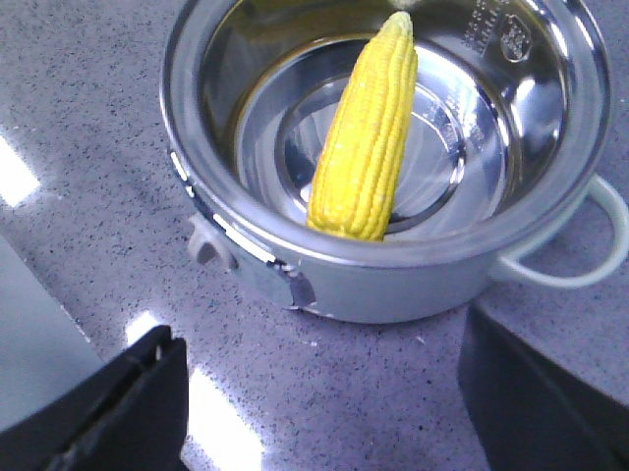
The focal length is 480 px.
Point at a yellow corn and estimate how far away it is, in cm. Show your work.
Location: (369, 132)
Opposite edges: (335, 117), (408, 131)
Size in pixels = sqrt((408 - 335)^2 + (131 - 117)^2) = 74 px
Actual size ≈ 4.7 cm
Depth = focal length * actual size / size in pixels = 480 * 4.7 / 74 = 30.5 cm
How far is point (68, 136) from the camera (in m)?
0.408
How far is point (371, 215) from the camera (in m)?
0.276
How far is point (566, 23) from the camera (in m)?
0.270
